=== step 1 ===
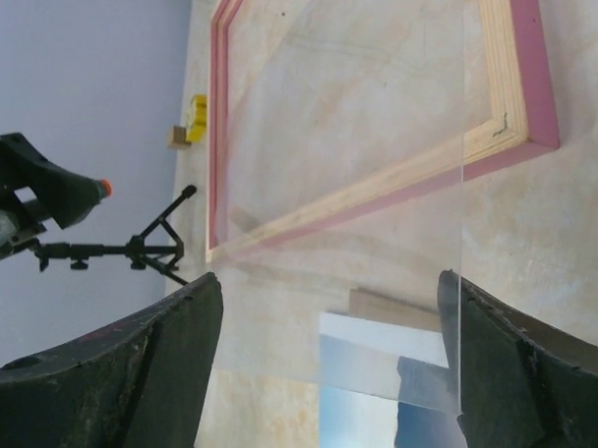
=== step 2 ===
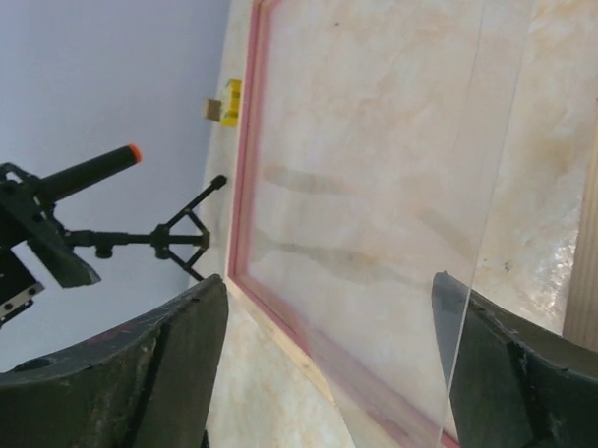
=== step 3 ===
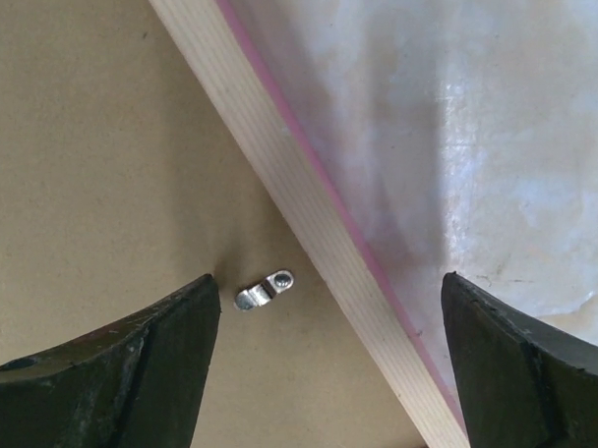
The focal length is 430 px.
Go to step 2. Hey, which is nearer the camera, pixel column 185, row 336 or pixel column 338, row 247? Pixel column 185, row 336.
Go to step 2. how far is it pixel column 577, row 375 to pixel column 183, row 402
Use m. Roughly 0.087 m.
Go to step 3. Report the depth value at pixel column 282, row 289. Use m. Roughly 0.160 m.
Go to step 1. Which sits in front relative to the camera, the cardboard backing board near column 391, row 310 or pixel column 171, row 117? The cardboard backing board near column 391, row 310.
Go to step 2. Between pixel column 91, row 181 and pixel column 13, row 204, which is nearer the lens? Pixel column 13, row 204.
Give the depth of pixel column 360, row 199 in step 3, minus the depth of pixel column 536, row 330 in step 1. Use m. 0.059 m.
